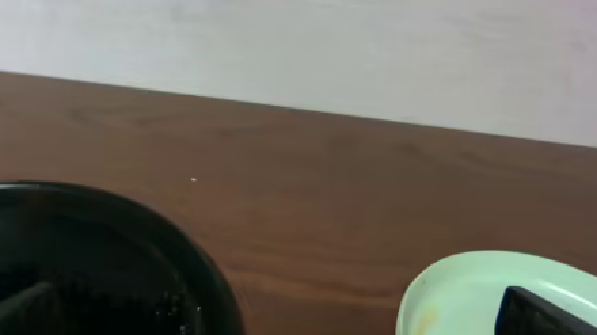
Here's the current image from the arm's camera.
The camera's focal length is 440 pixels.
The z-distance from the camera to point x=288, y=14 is 565 mm.
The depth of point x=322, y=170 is 490 mm.
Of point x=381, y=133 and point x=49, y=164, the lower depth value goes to point x=49, y=164.
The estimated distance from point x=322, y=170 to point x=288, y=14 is 218 mm.
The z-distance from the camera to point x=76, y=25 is 583 mm.
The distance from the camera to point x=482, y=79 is 596 mm.
